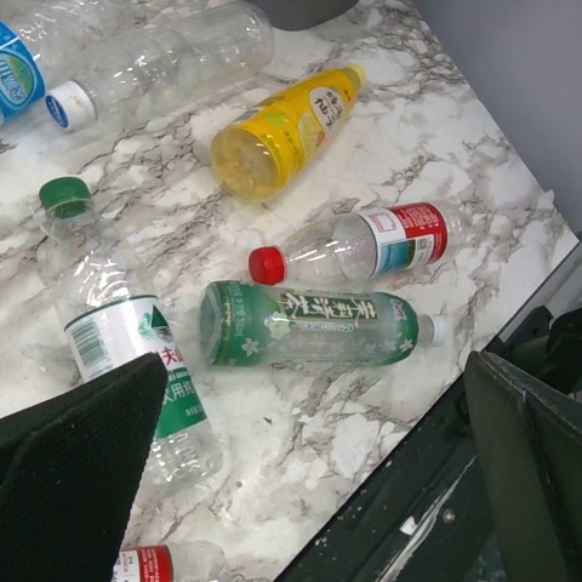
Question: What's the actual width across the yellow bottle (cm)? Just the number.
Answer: 6.1

